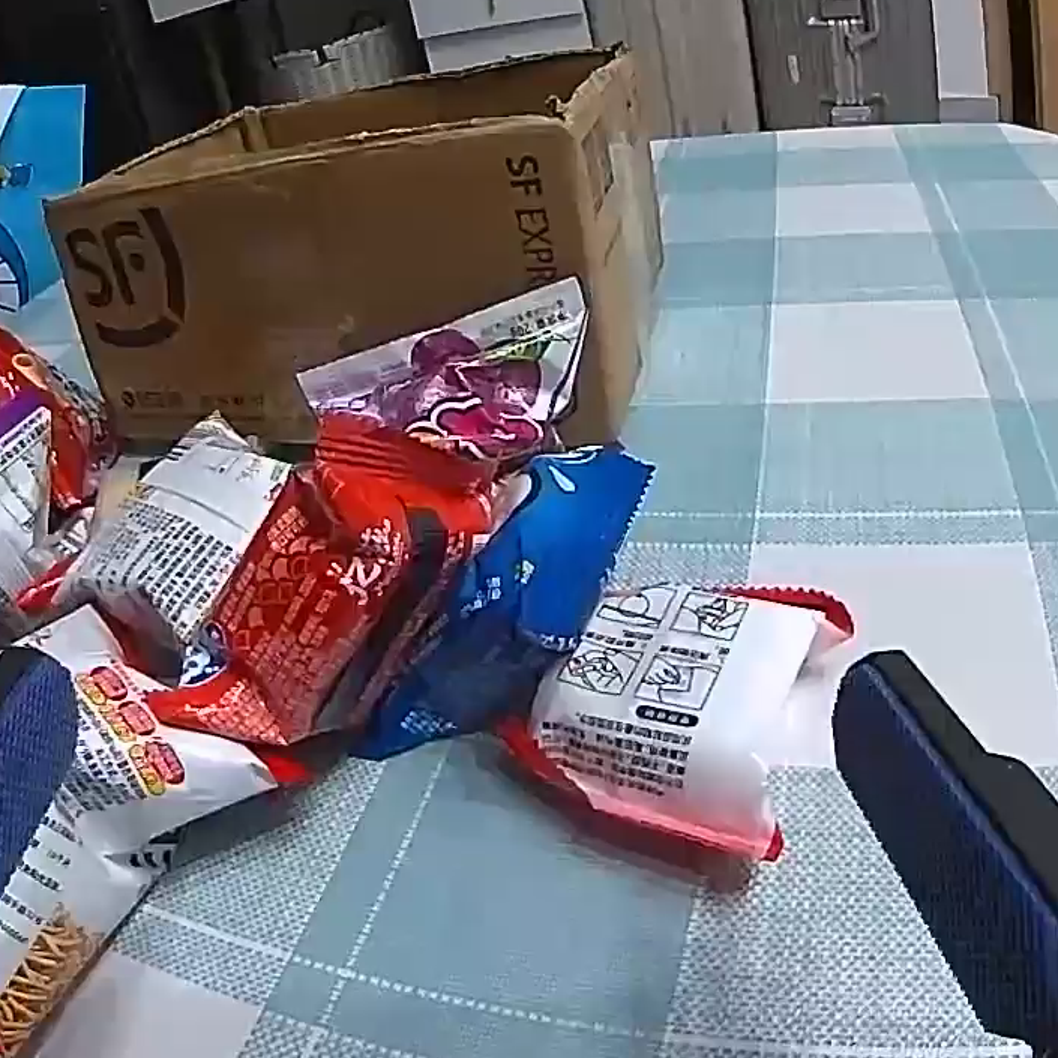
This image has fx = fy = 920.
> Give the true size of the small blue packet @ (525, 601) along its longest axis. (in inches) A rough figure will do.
3 inches
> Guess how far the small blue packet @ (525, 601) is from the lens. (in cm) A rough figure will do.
17 centimeters
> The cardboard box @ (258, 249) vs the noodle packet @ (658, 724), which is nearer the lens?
The noodle packet
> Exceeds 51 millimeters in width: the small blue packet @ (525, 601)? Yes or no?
No
